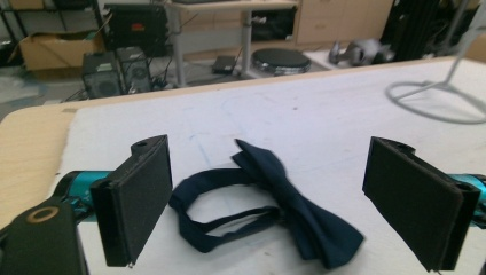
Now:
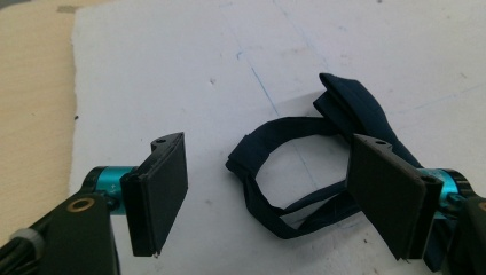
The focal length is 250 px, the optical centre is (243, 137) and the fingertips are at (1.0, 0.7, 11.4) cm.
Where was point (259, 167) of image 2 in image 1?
[191, 202]
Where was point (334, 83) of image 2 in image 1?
[245, 145]
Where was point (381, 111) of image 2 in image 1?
[281, 166]
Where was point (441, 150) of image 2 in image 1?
[329, 194]
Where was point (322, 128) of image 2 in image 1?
[242, 179]
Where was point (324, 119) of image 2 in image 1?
[241, 170]
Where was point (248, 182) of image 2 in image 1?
[181, 210]
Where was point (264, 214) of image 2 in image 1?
[191, 233]
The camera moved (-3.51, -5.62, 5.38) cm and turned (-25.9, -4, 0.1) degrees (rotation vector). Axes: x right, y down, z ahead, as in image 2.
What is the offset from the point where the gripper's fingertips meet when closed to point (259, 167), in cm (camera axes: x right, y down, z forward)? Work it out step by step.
Match in image 1: (191, 202)
Lens distortion: small
Without the rotation = (191, 202) rotated by (25.9, 4, -0.1) degrees = (210, 87)
Disparity in y = 87 - 167 = -80 px
Pixels from centre = 87 - 137 = -50 px
Depth = (focal length × move down - pixels from centre × move ahead) / disparity = (250 × (-5.62) - (-50) × 5.38) / (-80) = (-1405 - (-269)) / (-80) = -1136 / (-80) = 14.2 cm
Right of the camera = (x - centre x) × depth / focal length = (259 - 243) × 14.2 / 250 = 0.9 cm
Down from the camera = (y - centre y) × depth / focal length = (167 - 137) × 14.2 / 250 = 1.7 cm
From the fingertips = (right, down, depth) - fingertips = (0.9, 1.7, 14.2) - (1.0, 0.7, 11.4) = (-0.1, 1.0, 2.8) cm
Between the fingers? no
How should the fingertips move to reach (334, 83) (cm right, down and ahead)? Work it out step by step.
Match in image 1: (245, 145)
Lens distortion: small
Without the rotation = (245, 145) rotated by (25.9, 4, -0.1) degrees = (264, 25)
Disparity in x = 264 - 334 = -70 px
Pixels from centre = 264 - 243 = 21 px
Depth = (focal length × move right - pixels from centre × move ahead) / disparity = (250 × (-3.51) - 21 × 5.38) / (-70) = (-877.5 - 112.98) / (-70) = -990.48 / (-70) = 14.1 cm
Right of the camera = (x - centre x) × depth / focal length = (334 - 243) × 14.1 / 250 = 5.1 cm
Down from the camera = (y - centre y) × depth / focal length = (83 - 137) × 14.1 / 250 = -3.0 cm
From the fingertips = (right, down, depth) - fingertips = (5.1, -3.0, 14.1) - (1.0, 0.7, 11.4) = (4.1, -3.7, 2.7) cm
Between the fingers? no
